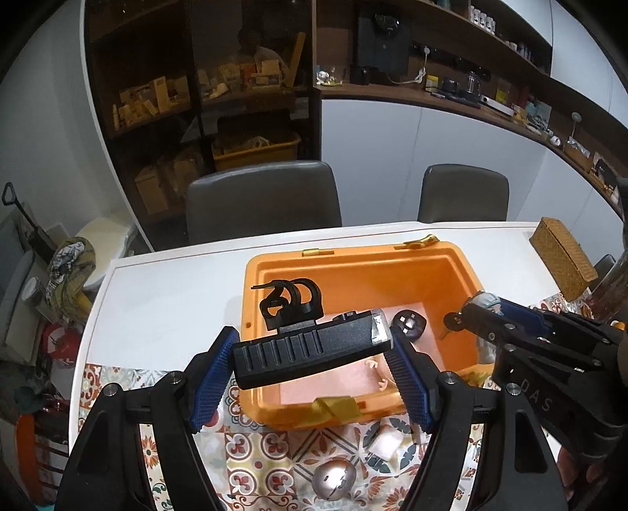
What's the straight distance from point x=412, y=198 over to point x=401, y=277 in inches? Answer in a sentence. Answer: The real-world distance between point x=412, y=198 and point x=401, y=277 is approximately 32.9 in.
From this vantage point, how far off is point x=401, y=277 in inches? Tell me briefly. Answer: The photo places point x=401, y=277 at a depth of 13.0 in.
As seen in the photo, which lies farther from the camera: point x=141, y=208 or point x=468, y=202? Answer in a sentence. Answer: Of point x=141, y=208 and point x=468, y=202, the one with the larger depth is point x=141, y=208.
How far does the camera sit from point x=340, y=405 in inches? Tell me briefly. Answer: Point x=340, y=405 appears at a camera distance of 6.6 in.
Find the distance between point x=276, y=186 and the camera. Measure in inches. Answer in a sentence. Answer: The estimated depth of point x=276, y=186 from the camera is 21.4 in.
